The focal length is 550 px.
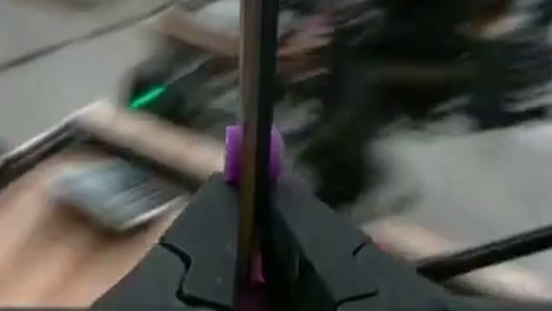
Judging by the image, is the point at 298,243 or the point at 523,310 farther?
the point at 298,243

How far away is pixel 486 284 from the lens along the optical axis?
0.814 m

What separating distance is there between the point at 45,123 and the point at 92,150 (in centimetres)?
218.7

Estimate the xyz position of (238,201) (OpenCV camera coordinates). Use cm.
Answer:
(-0.6, 0.7, 9.1)

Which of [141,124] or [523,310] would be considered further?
[141,124]

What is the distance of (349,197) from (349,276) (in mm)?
664

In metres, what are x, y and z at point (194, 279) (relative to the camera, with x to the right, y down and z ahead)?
(-0.010, 0.014, 0.065)

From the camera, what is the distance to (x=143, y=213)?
25.35 inches

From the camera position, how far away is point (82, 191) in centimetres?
61.3

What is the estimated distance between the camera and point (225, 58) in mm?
1740

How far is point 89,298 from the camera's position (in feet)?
1.691

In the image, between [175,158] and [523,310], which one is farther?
[175,158]

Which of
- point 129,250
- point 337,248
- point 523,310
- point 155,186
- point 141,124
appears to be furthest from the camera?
point 141,124

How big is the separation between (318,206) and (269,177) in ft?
0.033

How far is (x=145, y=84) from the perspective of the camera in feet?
7.121

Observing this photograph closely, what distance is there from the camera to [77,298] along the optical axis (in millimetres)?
509

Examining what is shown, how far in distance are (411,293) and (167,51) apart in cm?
189.3

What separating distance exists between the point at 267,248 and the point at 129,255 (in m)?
0.540

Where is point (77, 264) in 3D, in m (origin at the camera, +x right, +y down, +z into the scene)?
(-0.203, 0.111, 0.551)

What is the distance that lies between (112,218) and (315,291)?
0.559 metres

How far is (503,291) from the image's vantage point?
2.675 ft

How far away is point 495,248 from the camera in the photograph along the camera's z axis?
0.723 meters

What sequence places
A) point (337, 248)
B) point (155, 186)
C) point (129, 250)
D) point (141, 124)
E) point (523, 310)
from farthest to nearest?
point (141, 124) → point (155, 186) → point (129, 250) → point (337, 248) → point (523, 310)
